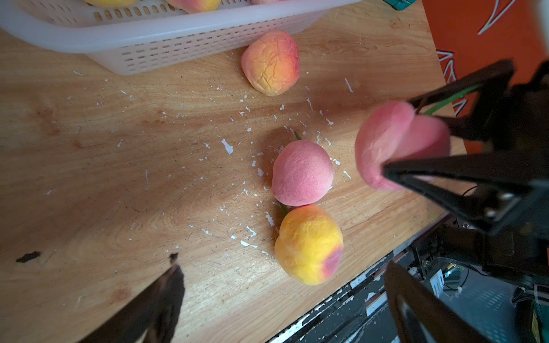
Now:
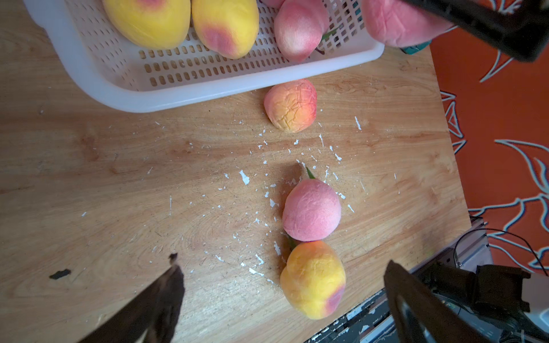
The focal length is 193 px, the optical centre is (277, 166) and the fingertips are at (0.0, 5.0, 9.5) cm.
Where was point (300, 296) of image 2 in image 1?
[294, 262]
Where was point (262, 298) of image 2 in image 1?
[258, 271]
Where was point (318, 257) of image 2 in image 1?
[311, 220]
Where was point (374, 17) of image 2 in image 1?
out of view
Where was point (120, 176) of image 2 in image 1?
[86, 150]
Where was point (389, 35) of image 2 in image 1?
out of view
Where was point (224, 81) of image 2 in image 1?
[181, 17]
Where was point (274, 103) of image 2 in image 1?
[251, 60]
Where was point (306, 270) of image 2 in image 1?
[298, 233]
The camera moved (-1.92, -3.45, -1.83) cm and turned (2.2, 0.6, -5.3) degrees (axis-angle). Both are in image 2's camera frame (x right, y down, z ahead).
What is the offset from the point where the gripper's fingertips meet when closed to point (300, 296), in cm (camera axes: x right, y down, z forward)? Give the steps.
In image 1: (294, 262)
Lens distortion: small, but non-square pixels can throw off triangulation
Estimated depth: about 21.8 cm
Right of the camera: about 2.6 cm
Down from the camera: about 13.8 cm
Offset = (right, down, depth) - fingertips = (2.6, 13.8, 21.8) - (0.0, 5.0, 9.5) = (2.6, 8.8, 12.3) cm
Would closing now pinch that exact spot? no
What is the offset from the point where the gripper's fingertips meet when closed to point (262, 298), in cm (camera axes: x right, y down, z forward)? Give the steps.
In image 1: (258, 271)
Lens distortion: small, but non-square pixels can throw off triangulation
Estimated depth: about 25.5 cm
Right of the camera: about -1.9 cm
Down from the camera: about 16.4 cm
Offset = (right, down, depth) - fingertips = (-1.9, 16.4, 25.5) - (0.0, 5.0, 9.5) = (-1.9, 11.4, 16.0) cm
Would closing now pinch that exact spot? no
